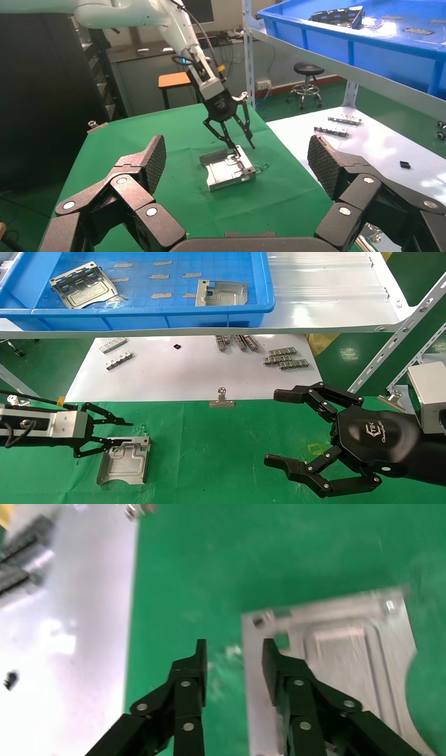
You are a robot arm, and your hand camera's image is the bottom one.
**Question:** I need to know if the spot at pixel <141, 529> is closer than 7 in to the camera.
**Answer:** No.

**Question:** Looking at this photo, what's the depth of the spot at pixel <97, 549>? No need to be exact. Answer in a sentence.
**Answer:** The camera depth at the spot at pixel <97, 549> is 19 in.

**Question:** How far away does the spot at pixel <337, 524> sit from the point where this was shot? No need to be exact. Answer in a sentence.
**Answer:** Relative to the camera, the spot at pixel <337, 524> sits at a depth of 9 in.

